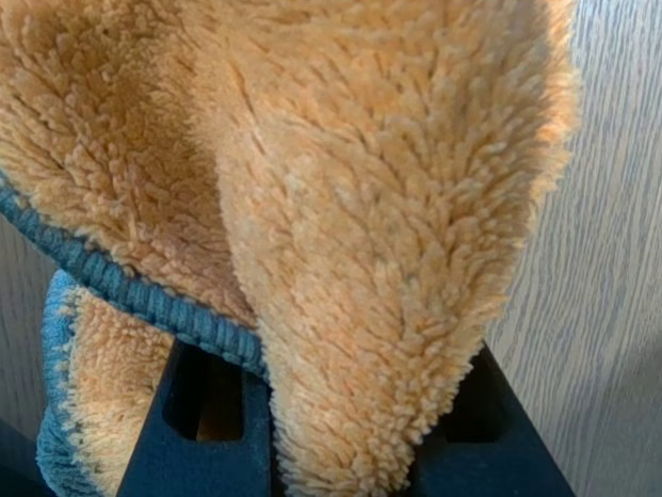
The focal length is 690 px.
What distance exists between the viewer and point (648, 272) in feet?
1.568

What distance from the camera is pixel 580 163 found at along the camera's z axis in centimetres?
44.0

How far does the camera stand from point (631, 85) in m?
0.423

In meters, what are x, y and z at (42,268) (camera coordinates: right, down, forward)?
(-0.197, 0.014, 0.447)

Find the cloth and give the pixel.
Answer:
(276, 112)

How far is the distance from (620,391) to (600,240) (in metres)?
0.126

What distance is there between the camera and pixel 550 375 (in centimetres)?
50.5

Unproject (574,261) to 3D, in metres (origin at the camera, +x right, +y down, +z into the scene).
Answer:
(0.157, 0.009, 0.468)

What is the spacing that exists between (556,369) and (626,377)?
2.06 inches

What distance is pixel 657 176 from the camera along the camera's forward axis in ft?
1.472

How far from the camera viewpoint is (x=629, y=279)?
18.84 inches

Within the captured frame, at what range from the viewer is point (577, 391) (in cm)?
51.3

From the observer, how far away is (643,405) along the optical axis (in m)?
0.526
